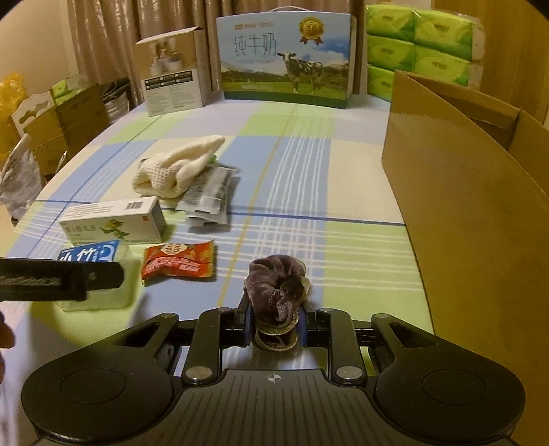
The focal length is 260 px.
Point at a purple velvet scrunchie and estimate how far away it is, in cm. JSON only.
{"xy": [277, 291], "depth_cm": 12.4}
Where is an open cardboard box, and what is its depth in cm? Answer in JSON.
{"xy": [463, 178], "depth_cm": 12.5}
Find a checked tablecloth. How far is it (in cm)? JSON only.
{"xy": [343, 205], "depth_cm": 26.0}
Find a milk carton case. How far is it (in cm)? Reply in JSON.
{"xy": [286, 57], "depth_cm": 41.5}
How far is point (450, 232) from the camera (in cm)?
14.5
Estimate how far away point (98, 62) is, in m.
1.150
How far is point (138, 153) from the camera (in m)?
0.371
